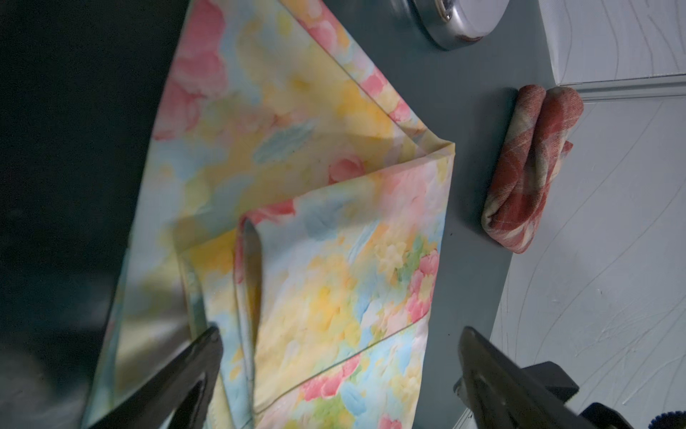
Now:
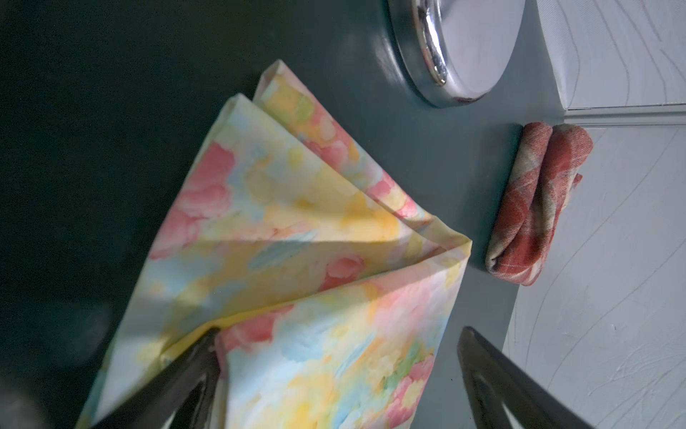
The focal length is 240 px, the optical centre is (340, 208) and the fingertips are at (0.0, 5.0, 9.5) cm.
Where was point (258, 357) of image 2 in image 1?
[285, 228]
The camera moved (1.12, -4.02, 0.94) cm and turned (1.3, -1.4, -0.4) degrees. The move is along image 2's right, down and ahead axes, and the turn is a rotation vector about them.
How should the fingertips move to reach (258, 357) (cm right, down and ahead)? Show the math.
In image 1: (285, 228)
Lens distortion: small
With the camera's turn undone = (285, 228) rotated by (-1.3, 1.4, 0.4) degrees = (291, 233)
Shift in y = 233 − 357 = -124 px
Pixels from centre = 233 − 208 = 25 px
Depth = (focal length × move down − pixels from centre × move ahead) / shift = (240 × (-4.02) − 25 × 0.94) / (-124) = (-964.8 − 23.5) / (-124) = -988.3 / (-124) = 8.0 cm
Right of the camera ≈ -2.7 cm
Down from the camera ≈ 4.6 cm
Offset = (right, down, depth) − fingertips = (-2.7, 4.6, 8.0) − (0.0, 5.0, 9.5) = (-2.7, -0.4, -1.5) cm
Is that point where the fingertips would close? maybe
